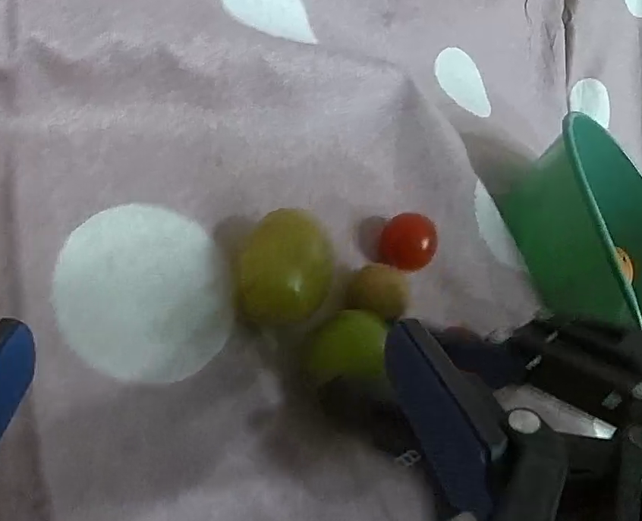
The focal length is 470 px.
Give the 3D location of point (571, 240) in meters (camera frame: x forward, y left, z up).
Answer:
(0.209, -0.126, 0.006)

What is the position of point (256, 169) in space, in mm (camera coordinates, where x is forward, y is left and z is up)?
(209, 29, 42)

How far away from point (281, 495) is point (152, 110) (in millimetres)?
164

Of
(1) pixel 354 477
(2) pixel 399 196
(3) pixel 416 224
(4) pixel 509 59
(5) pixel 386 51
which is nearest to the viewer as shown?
(1) pixel 354 477

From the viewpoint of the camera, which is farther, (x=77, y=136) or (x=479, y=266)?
(x=479, y=266)

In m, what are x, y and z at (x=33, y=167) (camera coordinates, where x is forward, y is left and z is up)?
(0.152, 0.109, 0.034)

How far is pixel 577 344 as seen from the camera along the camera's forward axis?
0.537 ft

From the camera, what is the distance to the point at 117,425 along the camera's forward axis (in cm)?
13.2

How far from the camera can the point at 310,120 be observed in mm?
230

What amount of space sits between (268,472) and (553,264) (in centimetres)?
16.6

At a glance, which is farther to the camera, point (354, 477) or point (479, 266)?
point (479, 266)

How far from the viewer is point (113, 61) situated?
0.530ft

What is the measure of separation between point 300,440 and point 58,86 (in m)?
0.17

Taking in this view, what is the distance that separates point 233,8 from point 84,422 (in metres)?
0.21

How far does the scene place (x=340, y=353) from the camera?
164 mm

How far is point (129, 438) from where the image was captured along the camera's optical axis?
13.2 cm

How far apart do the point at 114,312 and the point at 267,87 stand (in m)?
0.13

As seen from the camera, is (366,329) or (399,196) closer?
(366,329)

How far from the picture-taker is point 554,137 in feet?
1.41

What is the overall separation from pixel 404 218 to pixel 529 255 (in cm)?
7.8

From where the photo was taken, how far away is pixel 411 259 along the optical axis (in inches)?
8.37

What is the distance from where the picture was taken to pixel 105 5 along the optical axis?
15.7 centimetres

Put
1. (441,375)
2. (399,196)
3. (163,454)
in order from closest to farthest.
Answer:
(441,375) < (163,454) < (399,196)
